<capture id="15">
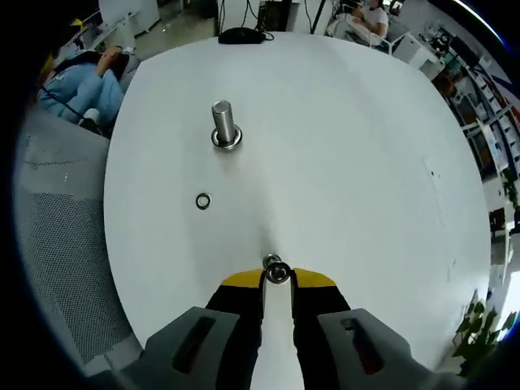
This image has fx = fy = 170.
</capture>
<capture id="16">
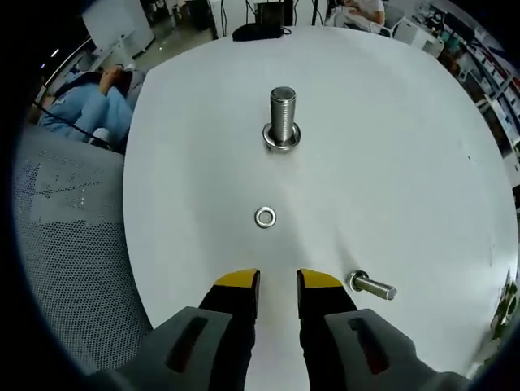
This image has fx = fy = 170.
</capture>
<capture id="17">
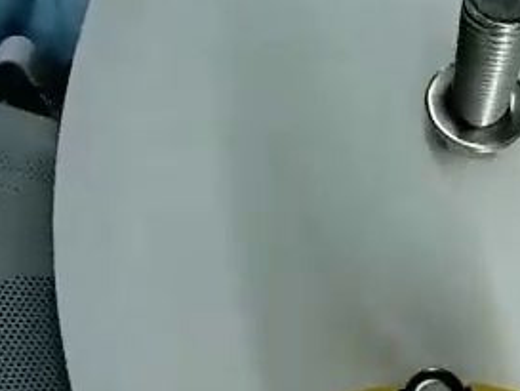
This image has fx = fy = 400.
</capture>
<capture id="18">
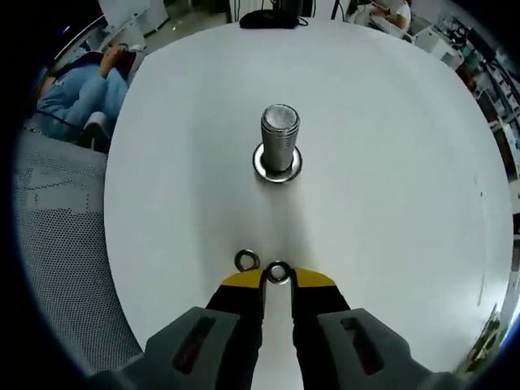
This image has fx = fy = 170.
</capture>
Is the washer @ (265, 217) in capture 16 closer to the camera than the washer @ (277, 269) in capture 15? no
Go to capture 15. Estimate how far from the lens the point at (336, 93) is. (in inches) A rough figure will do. around 10 in
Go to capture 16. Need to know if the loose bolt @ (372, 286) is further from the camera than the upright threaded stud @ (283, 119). no
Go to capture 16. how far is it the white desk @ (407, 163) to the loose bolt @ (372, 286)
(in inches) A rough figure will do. around 6 in
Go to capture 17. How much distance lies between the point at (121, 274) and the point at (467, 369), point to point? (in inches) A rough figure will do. around 6 in
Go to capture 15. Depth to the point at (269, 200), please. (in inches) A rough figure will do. around 8 in
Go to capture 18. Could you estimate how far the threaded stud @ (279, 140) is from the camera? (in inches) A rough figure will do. around 3 in
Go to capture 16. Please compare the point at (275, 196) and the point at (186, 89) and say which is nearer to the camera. the point at (275, 196)
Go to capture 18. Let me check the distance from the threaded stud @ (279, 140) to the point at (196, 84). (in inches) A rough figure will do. around 7 in
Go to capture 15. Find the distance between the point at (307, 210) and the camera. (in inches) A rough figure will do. around 8 in
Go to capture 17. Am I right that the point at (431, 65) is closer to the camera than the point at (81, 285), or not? yes
